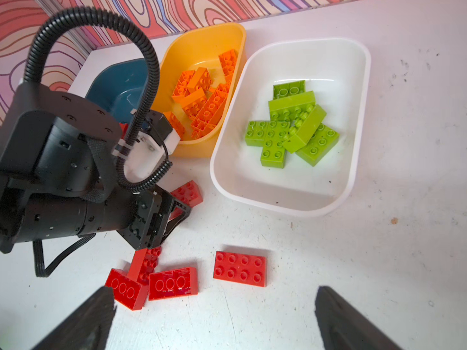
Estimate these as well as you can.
**By how much, and which way, is the red brick off to the side of the gripper? No need to be exact. Don't use digits.**
four centimetres to the right

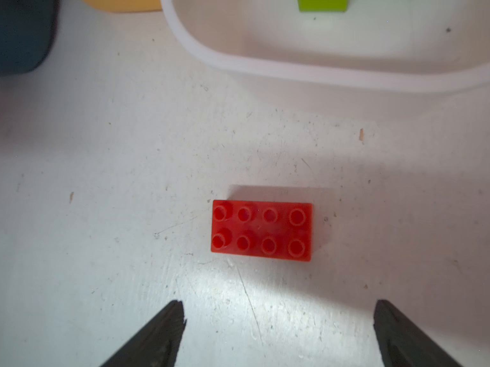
**By how much, and which way, is the white tray near (346,75) off to the side of the gripper? No need to be exact. Don't use digits.**
three centimetres to the right

